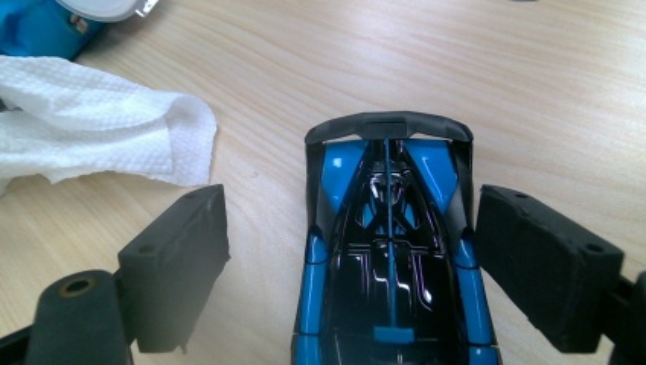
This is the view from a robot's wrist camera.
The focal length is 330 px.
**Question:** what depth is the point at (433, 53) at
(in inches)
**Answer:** It's 8.2 inches away.

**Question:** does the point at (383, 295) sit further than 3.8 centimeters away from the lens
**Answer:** Yes

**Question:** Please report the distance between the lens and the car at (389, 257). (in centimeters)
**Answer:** Maybe 9.6 centimeters.

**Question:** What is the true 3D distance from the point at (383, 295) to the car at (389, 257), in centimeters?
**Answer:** About 1.1 centimeters.

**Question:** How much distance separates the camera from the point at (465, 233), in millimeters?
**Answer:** 102 millimeters or so.

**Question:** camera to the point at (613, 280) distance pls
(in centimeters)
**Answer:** I'd estimate 6.3 centimeters.

